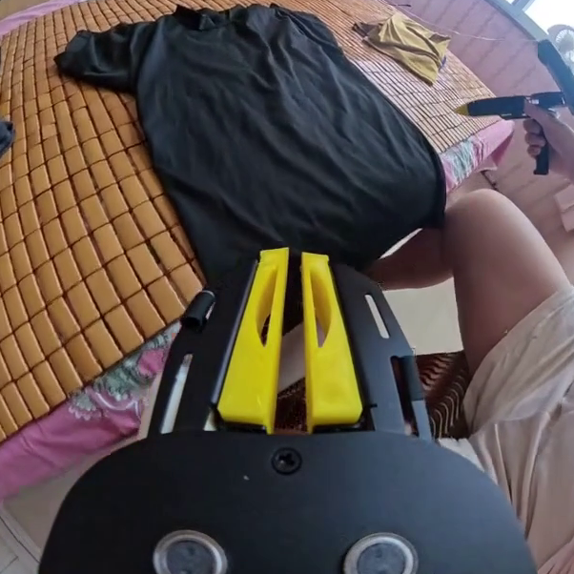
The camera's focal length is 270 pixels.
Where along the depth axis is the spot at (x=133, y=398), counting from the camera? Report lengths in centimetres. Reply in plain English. Measured from the camera, the spot at (x=133, y=398) is 21.2 centimetres away.
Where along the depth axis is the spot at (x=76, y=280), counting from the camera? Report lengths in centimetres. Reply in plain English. Measured from the camera, the spot at (x=76, y=280) is 20.4 centimetres away.
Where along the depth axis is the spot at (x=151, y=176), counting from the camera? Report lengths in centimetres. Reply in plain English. Measured from the camera, the spot at (x=151, y=176) is 24.8 centimetres away.
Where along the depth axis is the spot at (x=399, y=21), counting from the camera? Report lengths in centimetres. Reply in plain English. Measured from the camera, the spot at (x=399, y=21) is 49.6 centimetres away.
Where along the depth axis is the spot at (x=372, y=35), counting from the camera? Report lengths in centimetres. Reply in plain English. Measured from the camera, the spot at (x=372, y=35) is 49.5 centimetres away.
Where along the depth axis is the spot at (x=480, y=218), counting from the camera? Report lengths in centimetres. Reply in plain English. Measured from the camera, the spot at (x=480, y=218) is 35.1 centimetres away.
